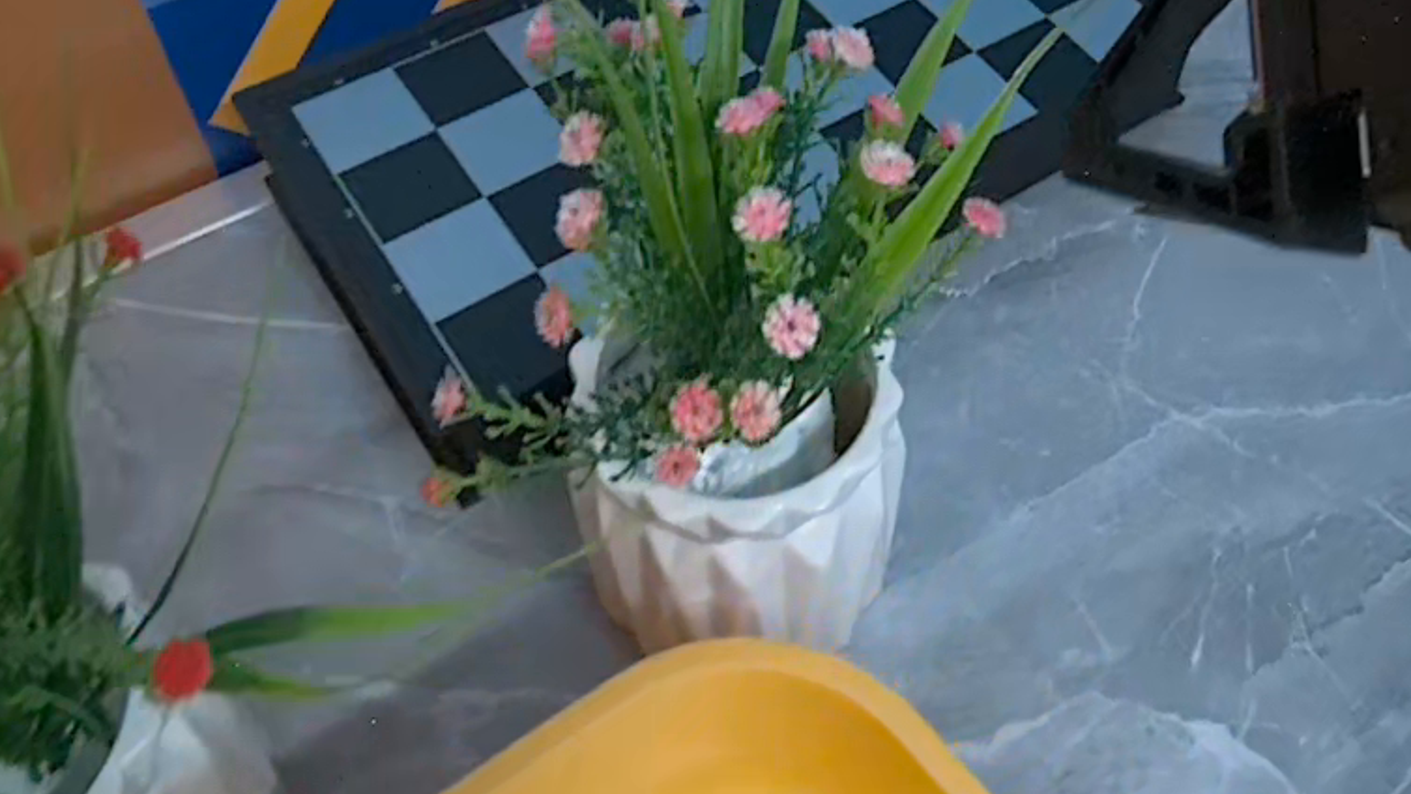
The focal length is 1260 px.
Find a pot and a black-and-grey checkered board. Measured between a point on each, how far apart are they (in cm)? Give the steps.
Pot: pixel (751, 553), depth ≈ 31.1 cm
Black-and-grey checkered board: pixel (401, 139), depth ≈ 41.9 cm
Offset across the image ≈ 17.2 cm
Depth offset = 41.9 - 31.1 = 10.8 cm
Distance = √(offset across the image² + depth offset²) = √(17.2² + 10.8²) = 20.3 cm
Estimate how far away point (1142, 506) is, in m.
0.40
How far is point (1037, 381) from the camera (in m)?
0.43
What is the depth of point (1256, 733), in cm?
36.1
